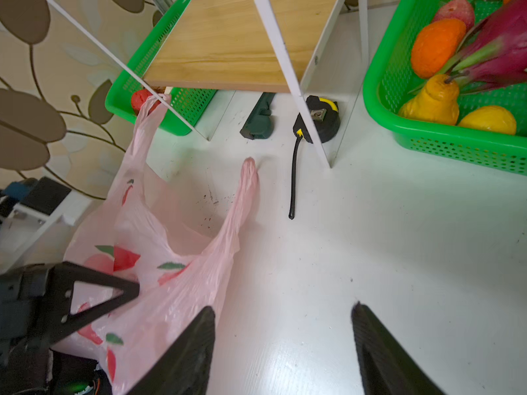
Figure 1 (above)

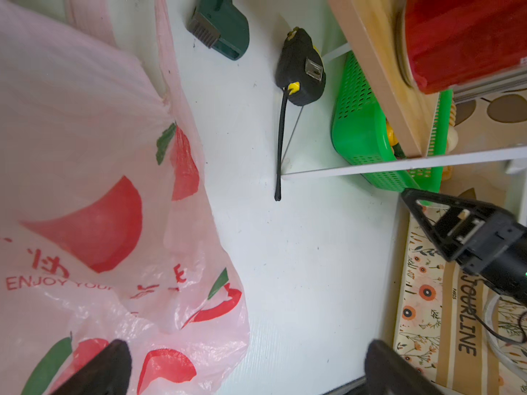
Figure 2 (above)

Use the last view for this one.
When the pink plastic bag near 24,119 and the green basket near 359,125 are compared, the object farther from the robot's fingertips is the green basket.
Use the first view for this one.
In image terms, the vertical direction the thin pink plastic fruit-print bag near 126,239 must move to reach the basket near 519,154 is up.
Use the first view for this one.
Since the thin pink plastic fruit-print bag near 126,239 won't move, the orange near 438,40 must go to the left in the image to meet it.
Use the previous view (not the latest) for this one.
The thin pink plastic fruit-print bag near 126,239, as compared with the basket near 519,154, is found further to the left in the image.
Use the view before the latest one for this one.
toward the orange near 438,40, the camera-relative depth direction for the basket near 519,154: farther
